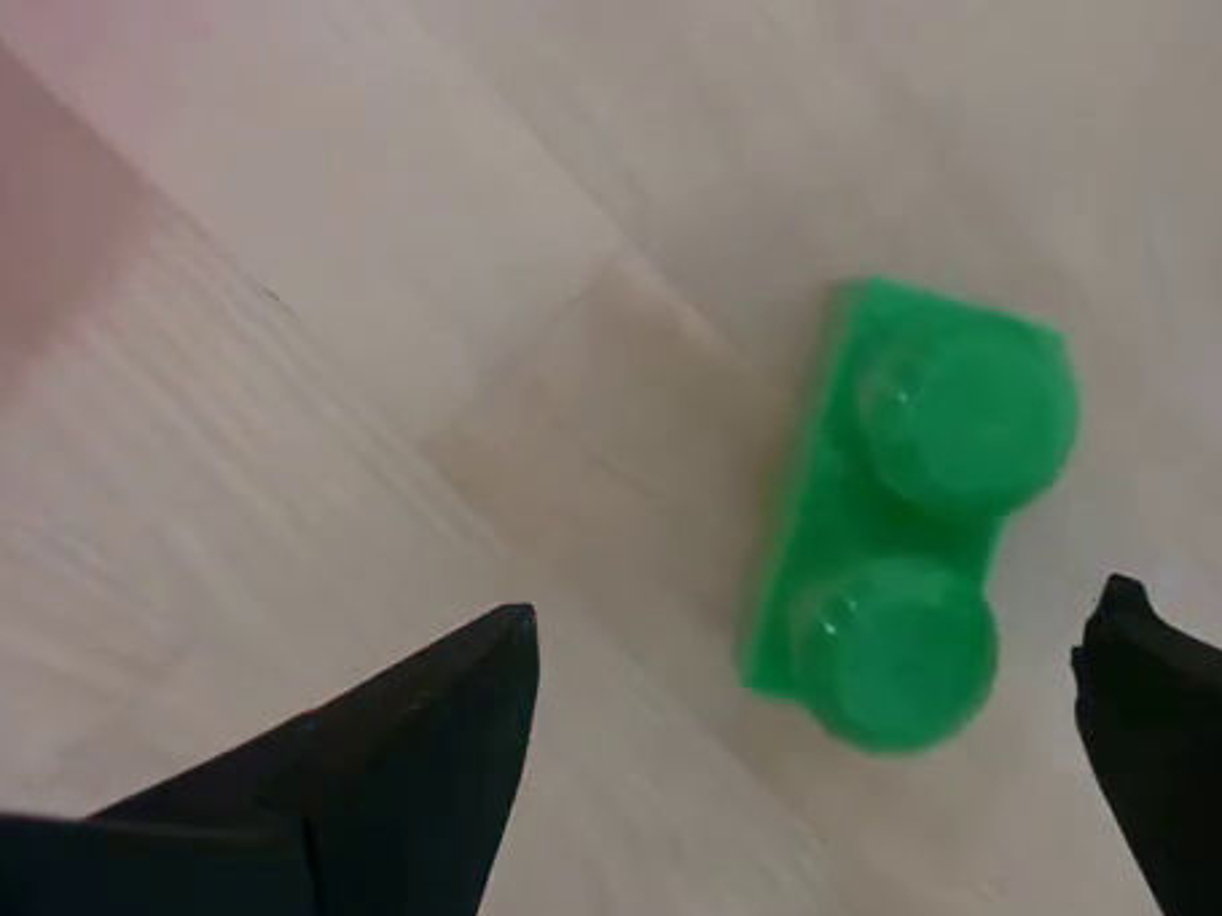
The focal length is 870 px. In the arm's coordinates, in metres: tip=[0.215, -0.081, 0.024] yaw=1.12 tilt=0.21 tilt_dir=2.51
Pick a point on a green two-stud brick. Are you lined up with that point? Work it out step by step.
Green two-stud brick: at (909, 517)
Where the gripper would land: (792, 623)
Gap right in the image ~ 0.016 m
Gap up in the image ~ 0.013 m
Image right, in the arm's axes = (cos(yaw), sin(yaw)) = (cos(1.12), sin(1.12)) = (0.436, 0.900)
Image up, in the arm's axes = (-sin(yaw), cos(yaw)) = (-0.900, 0.436)
Move = gap right * image right + gap up * image up = 0.016 * (0.436, 0.900) + 0.013 * (-0.900, 0.436) = (-0.005, 0.020) m
Target = tip + move = (0.215, -0.081) + (-0.005, 0.020) = (0.210, -0.061) m
Distance to move = sqrt((-0.005)**2 + 0.020**2) = 0.021 m
Lined up (within 0.02 m)? 0.021 >= 0.02, so no
